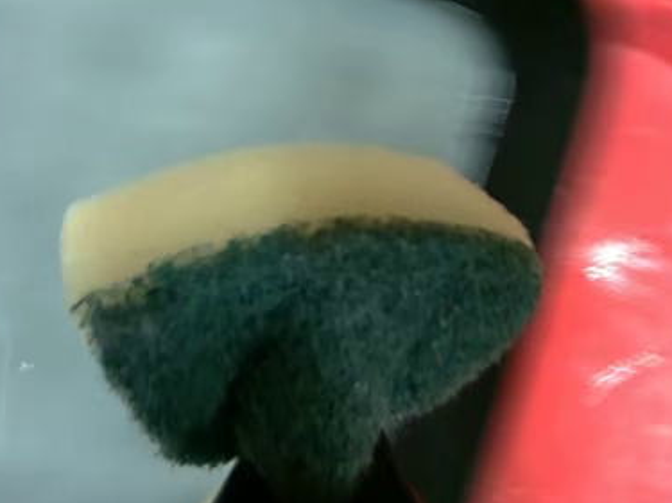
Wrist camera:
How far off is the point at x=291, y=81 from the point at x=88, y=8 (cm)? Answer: Straight line: 5.1 cm.
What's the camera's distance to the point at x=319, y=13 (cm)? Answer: Depth: 15.0 cm.
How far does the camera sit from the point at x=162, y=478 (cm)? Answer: It's roughly 16.0 cm from the lens.
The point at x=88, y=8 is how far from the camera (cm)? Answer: Around 13.1 cm.
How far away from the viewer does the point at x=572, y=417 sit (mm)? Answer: 214 mm from the camera.
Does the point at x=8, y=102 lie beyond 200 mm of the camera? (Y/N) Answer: N
